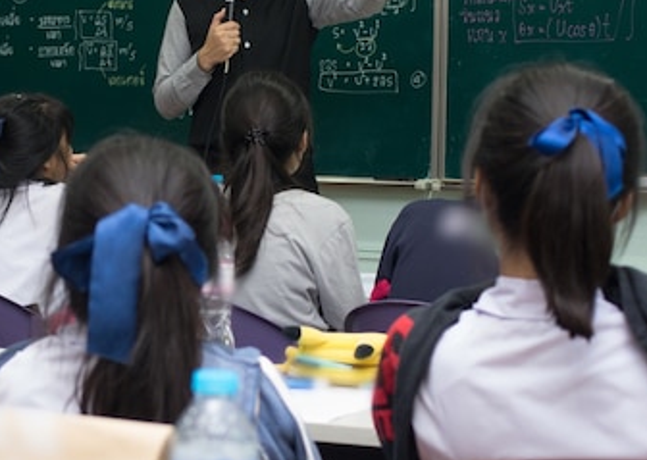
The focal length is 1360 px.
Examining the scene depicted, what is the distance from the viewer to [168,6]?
16.8ft

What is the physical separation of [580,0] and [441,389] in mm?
3154

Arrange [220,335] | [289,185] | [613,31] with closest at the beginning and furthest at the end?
1. [220,335]
2. [289,185]
3. [613,31]

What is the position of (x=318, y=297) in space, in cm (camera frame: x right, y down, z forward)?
(-1, 16, 316)

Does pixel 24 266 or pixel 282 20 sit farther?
pixel 282 20

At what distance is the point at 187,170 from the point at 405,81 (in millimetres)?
3350

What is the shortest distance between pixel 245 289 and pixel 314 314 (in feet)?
0.58

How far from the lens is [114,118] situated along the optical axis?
17.1 feet

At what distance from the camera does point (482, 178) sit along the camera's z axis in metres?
1.62

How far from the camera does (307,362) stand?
2.43m

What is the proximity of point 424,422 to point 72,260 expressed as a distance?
1.57 feet

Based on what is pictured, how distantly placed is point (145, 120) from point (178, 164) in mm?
3796

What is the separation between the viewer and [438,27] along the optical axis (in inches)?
184

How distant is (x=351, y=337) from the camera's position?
98.3 inches

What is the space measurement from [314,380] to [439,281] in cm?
78

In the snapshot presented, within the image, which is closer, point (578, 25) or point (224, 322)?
point (224, 322)

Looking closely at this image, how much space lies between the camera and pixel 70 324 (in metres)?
1.43

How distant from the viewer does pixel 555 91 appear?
1604 mm

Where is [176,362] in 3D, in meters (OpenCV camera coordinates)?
(-0.14, 0.13, 1.33)

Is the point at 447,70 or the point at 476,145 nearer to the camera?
the point at 476,145

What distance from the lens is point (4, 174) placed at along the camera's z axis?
3.40m

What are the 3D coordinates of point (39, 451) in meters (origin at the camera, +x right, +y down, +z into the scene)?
(-0.21, 0.16, 0.99)

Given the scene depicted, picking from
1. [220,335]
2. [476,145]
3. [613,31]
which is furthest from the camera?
[613,31]
